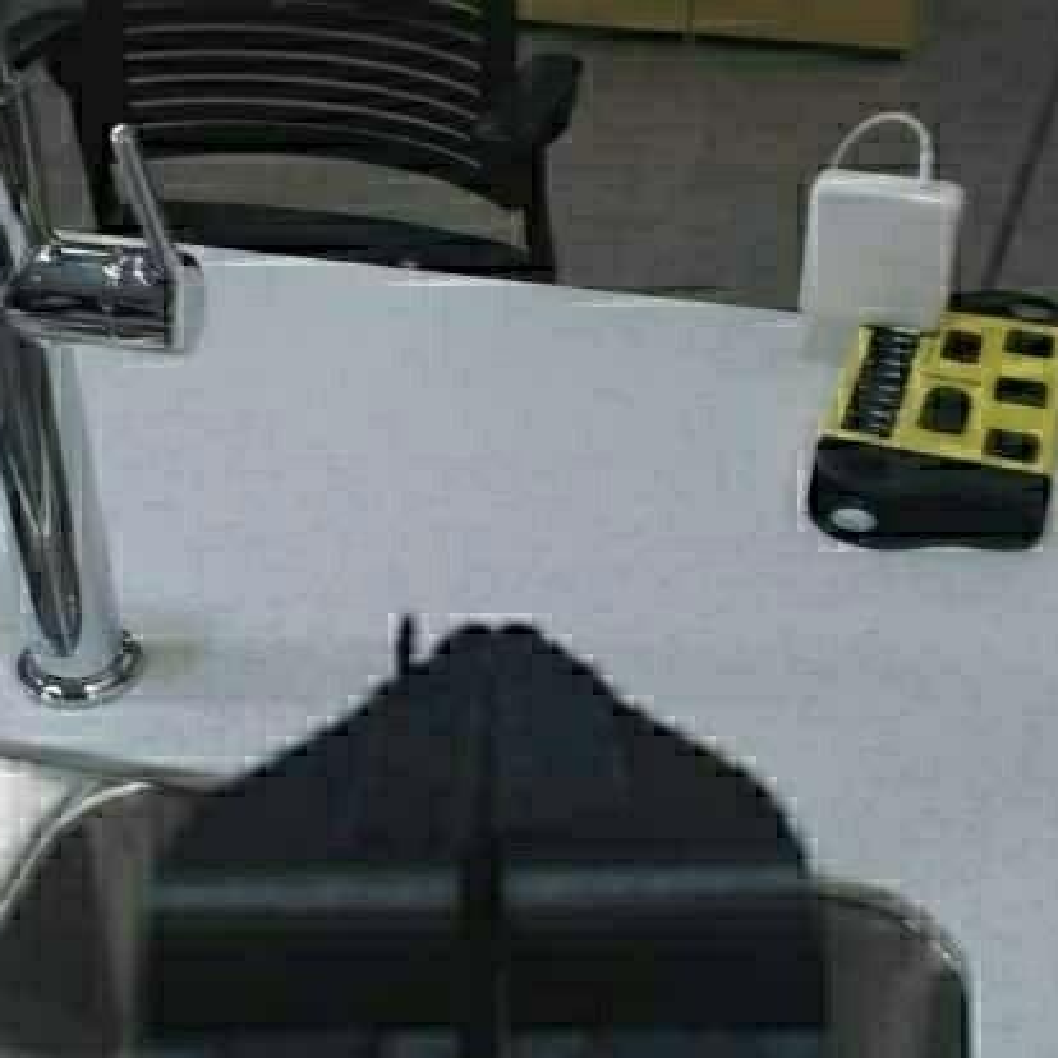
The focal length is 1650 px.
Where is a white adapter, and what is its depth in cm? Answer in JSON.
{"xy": [880, 244], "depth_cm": 93.9}
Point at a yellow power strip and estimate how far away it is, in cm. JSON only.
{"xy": [944, 430], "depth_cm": 84.1}
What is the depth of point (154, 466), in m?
0.855
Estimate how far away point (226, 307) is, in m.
1.006
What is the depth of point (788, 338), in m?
0.990
